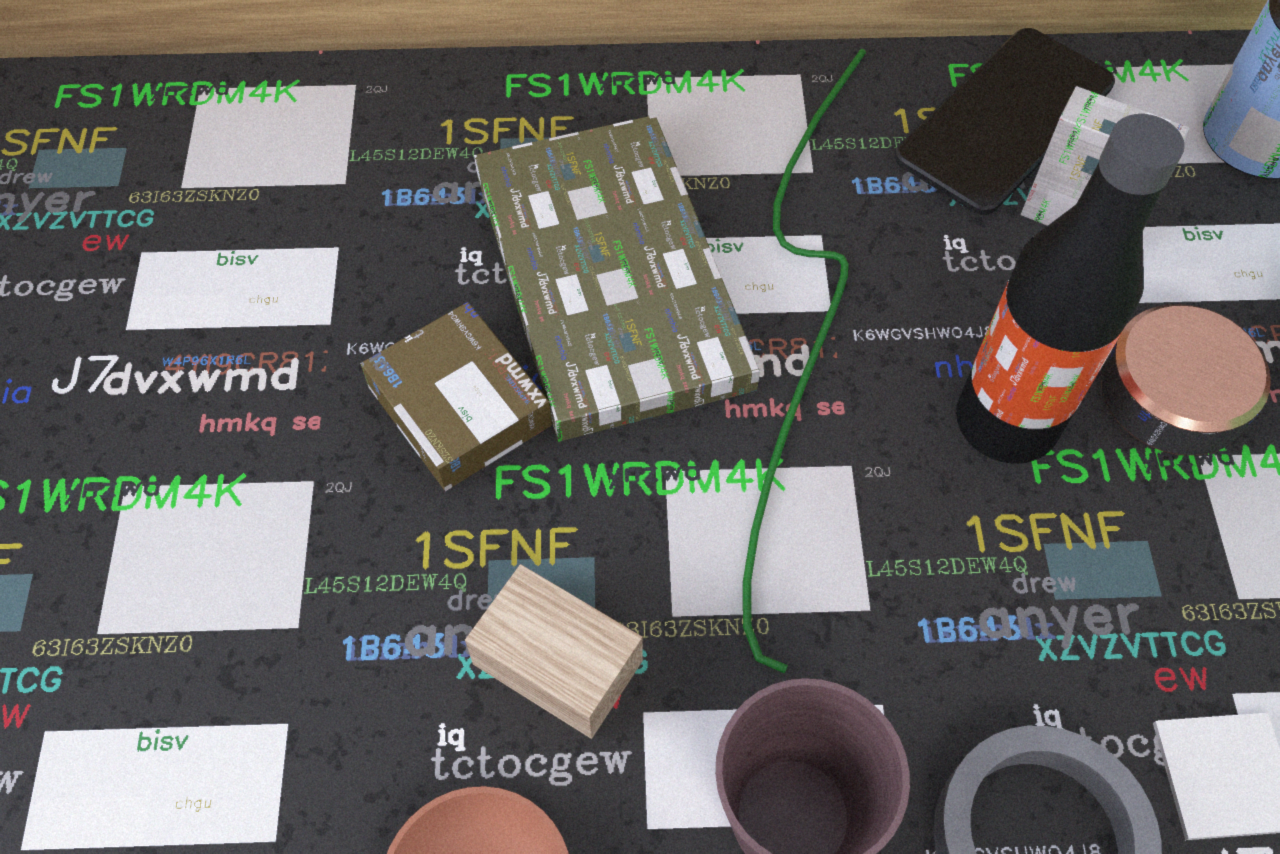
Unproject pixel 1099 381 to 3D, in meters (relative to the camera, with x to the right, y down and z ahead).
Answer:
(0.269, -0.027, 0.745)

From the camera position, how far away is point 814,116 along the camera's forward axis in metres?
0.842

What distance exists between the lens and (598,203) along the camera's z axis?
78.1 centimetres

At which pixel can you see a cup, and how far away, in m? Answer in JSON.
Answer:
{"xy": [811, 771], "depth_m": 0.628}

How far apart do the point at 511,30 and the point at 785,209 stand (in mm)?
269

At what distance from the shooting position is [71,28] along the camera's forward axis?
915mm

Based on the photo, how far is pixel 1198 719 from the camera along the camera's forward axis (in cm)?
64.1

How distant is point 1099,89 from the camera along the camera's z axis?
0.849 meters

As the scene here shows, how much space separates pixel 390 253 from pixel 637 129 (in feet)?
0.575

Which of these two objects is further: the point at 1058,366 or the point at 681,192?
the point at 681,192

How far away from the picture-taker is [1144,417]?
70.5cm

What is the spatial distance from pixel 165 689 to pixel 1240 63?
723mm

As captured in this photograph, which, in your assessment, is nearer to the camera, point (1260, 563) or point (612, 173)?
point (1260, 563)

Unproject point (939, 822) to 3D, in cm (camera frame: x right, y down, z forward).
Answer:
(14.3, 18.8, 60.6)

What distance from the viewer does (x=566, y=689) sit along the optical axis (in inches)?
24.22

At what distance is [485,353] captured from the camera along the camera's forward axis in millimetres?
721

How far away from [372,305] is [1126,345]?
440mm

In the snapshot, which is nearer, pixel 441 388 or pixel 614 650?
pixel 614 650
